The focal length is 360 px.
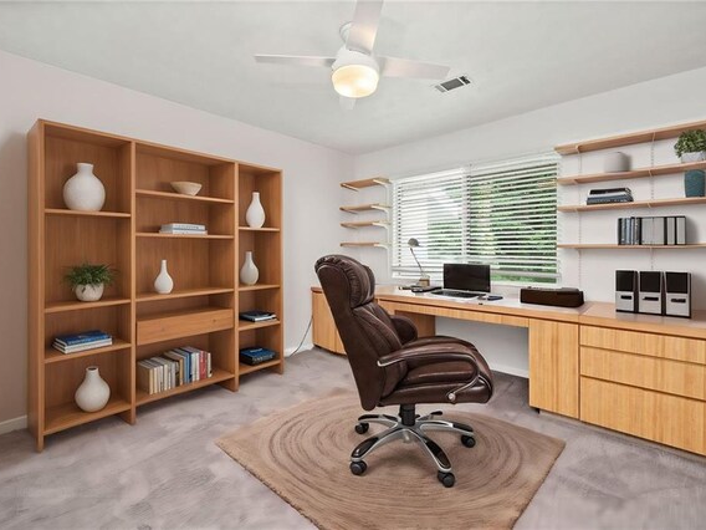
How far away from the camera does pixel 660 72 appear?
2598 mm

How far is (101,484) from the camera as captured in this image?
1892 millimetres

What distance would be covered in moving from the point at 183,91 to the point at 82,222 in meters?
1.28

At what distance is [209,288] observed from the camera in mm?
3246

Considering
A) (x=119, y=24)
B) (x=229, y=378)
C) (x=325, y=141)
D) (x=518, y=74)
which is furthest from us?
(x=325, y=141)

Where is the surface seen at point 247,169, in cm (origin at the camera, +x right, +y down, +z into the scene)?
(-99, -90, 345)

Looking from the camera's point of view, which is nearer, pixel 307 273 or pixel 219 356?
pixel 219 356

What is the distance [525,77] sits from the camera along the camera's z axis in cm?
268

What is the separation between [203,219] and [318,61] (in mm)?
1939

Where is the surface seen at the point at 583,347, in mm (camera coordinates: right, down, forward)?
(1552, 556, 2410)

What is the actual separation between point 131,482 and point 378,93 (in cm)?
305

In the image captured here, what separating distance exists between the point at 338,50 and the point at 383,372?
1835mm

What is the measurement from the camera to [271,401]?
9.59 feet

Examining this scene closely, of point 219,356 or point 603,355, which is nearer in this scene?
point 603,355

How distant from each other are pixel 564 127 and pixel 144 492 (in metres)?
3.95

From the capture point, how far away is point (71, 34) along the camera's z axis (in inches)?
86.8

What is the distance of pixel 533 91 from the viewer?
291 cm

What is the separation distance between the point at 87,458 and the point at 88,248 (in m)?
1.44

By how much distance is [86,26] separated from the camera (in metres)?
2.13

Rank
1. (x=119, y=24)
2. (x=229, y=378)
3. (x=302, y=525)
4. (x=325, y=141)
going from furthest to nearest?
(x=325, y=141)
(x=229, y=378)
(x=119, y=24)
(x=302, y=525)

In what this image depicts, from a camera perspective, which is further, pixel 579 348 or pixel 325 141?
pixel 325 141

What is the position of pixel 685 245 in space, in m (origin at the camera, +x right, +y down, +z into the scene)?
(2.23, -0.13, 2.39)

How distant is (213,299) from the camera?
3.41m
